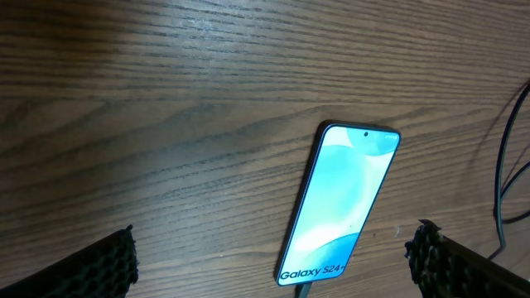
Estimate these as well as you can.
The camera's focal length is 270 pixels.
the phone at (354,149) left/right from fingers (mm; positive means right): 67
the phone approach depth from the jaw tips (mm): 112
